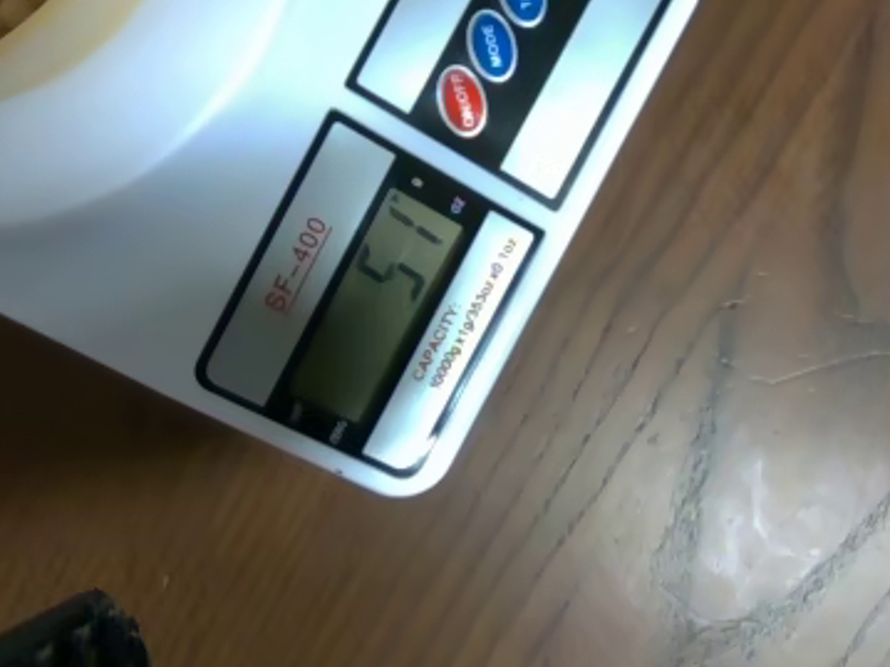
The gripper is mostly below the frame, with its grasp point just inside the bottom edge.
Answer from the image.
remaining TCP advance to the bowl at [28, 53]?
6.3 cm in the pointing direction.

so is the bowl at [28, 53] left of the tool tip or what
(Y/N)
Y

